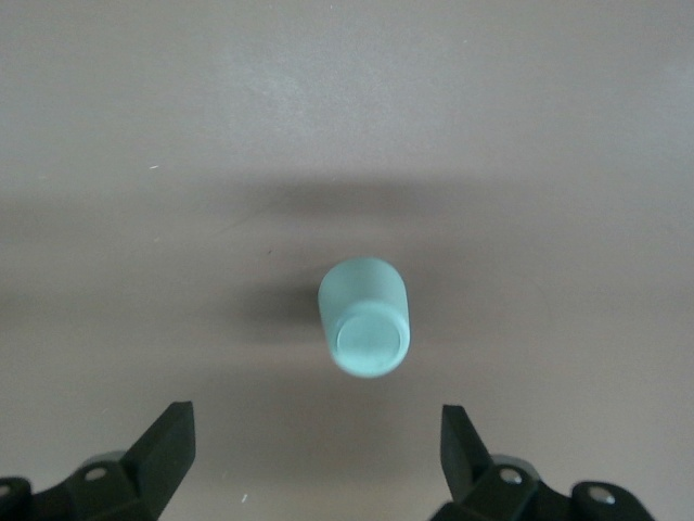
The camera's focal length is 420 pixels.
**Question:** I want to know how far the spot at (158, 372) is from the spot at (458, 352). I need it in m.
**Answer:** Approx. 0.270 m

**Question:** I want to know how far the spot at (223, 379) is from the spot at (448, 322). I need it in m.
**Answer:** Approx. 0.208 m

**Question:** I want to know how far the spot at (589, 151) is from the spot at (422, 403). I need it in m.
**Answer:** Approx. 0.260 m

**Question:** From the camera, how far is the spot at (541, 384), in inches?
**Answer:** Approx. 15.4 in

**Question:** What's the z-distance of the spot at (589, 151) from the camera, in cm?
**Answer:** Approx. 33.3 cm

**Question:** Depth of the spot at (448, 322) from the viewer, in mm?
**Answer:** Approx. 371 mm

